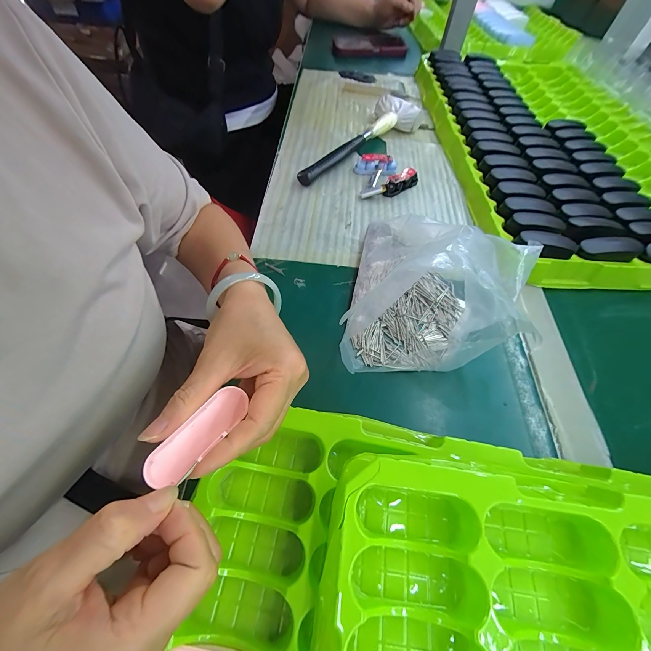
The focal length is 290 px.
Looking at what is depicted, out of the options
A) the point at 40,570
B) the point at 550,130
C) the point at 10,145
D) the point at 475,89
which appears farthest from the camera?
the point at 475,89

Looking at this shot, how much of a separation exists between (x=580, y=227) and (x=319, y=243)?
0.305 meters

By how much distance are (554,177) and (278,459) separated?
0.486 meters

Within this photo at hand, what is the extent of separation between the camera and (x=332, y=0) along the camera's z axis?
762mm

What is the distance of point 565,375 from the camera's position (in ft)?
0.929

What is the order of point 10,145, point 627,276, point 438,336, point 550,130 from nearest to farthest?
point 10,145, point 438,336, point 627,276, point 550,130

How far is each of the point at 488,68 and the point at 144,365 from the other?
2.567 ft

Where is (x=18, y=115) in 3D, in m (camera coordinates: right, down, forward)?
(-0.157, -0.107, 0.149)

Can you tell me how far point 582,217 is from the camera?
13.67 inches

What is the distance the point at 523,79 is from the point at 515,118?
9.85 inches

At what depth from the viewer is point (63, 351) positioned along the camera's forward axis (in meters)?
0.181

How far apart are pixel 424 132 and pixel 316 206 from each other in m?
0.277

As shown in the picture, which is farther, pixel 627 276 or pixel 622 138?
pixel 622 138

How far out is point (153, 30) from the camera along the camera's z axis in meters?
0.569

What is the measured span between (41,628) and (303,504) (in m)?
0.141

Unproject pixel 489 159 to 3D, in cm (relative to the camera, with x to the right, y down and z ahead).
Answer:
(22.2, -22.5, 39.6)

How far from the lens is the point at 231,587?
192 mm

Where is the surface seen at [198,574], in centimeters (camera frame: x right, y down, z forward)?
(-5.6, 11.1, 13.0)

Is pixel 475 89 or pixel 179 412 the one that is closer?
pixel 179 412

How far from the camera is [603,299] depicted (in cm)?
34.4

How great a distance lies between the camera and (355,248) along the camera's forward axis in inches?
13.97

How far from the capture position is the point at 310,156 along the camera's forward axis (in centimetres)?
44.2

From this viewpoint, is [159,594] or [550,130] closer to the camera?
[159,594]
